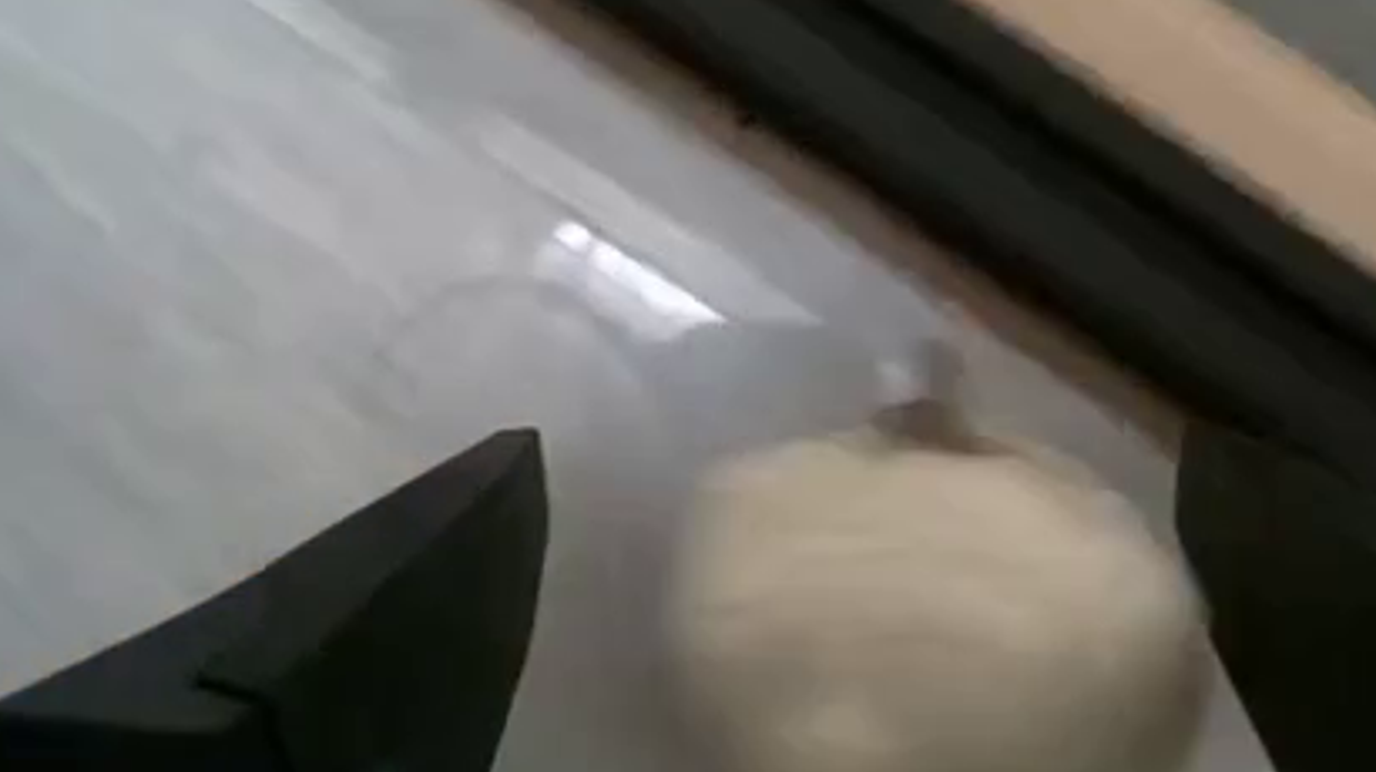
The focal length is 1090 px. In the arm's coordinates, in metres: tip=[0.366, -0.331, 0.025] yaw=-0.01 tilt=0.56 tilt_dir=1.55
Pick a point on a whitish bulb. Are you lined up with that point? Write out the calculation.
Whitish bulb: at (924, 642)
Where the gripper would land: (864, 477)
Error right in the picture ≈ 0.005 m
Error up in the picture ≈ -0.015 m
Picture right, in the arm's axes = (cos(yaw), sin(yaw)) = (cos(-0.01), sin(-0.01)) = (1.000, -0.010)
Picture up, in the arm's axes = (-sin(yaw), cos(yaw)) = (0.010, 1.000)
Move = error right * picture right + error up * picture up = 0.005 * (1.000, -0.010) + (-0.015) * (0.010, 1.000) = (0.005, -0.015) m
New position = tip + move = (0.366, -0.331) + (0.005, -0.015) = (0.371, -0.346) m
Distance to move = sqrt(0.005^2 + (-0.015)^2) = 0.016 m
Lined up (within 0.02 m)? 0.016 < 0.02, so yes
